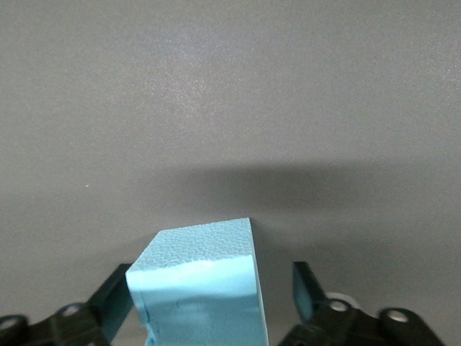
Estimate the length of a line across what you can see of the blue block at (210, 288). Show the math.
Real span ~ 5.4 cm
Endpoints: (133, 300), (258, 281)
Apparent span = sqrt((258 - 133)**2 + (300 - 281)**2) = 126 px
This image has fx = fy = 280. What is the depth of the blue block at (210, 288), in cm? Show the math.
Depth = focal length * real span / apparent span = 280 * 5.4 / 126 = 12.0 cm
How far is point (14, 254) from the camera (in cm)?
17.6
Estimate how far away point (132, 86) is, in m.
0.162
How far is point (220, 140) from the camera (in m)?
0.165
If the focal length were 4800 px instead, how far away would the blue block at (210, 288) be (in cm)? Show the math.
Depth = focal length * real span / apparent span = 4800 * 5.4 / 126 = 205.7 cm
